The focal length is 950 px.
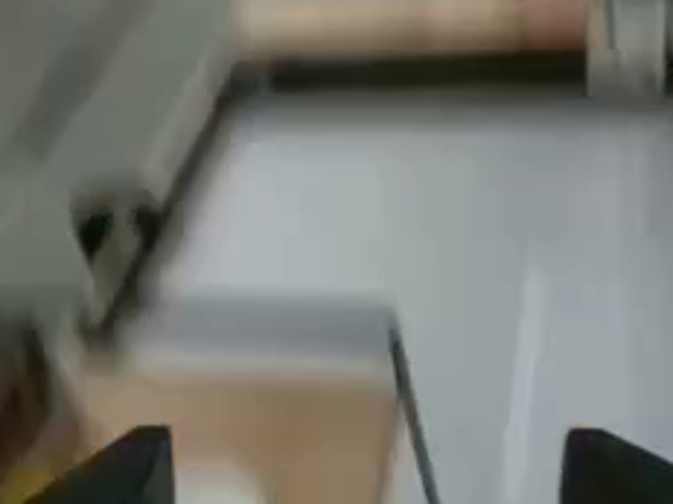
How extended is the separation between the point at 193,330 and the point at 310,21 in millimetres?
337

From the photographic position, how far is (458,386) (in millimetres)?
532

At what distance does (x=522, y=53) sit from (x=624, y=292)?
9.64 inches

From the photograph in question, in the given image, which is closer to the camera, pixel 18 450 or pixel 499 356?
pixel 18 450

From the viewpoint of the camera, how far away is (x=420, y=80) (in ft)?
2.400

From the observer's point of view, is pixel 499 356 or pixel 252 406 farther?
pixel 499 356

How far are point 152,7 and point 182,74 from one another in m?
0.392

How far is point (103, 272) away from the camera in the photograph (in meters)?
0.652

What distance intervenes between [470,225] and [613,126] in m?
0.130

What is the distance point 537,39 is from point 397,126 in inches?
5.13

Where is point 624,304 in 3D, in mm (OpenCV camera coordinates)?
(165, 31, 550)

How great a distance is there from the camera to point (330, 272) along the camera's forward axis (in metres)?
0.615

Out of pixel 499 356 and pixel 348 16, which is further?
pixel 348 16

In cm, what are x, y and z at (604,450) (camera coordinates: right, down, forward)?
(2.7, 2.0, 9.8)

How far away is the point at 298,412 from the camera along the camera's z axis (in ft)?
1.166

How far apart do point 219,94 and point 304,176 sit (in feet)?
0.413

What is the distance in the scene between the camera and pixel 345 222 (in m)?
0.647

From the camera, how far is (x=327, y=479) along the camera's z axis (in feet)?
1.083

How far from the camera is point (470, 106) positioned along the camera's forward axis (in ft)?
2.320

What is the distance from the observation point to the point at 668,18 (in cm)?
70.4

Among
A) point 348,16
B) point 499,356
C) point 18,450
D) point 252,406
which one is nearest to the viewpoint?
point 18,450

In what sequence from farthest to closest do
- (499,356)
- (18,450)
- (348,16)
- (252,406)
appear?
(348,16)
(499,356)
(252,406)
(18,450)

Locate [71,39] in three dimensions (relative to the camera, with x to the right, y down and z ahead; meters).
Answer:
(-0.760, -0.605, 2.688)
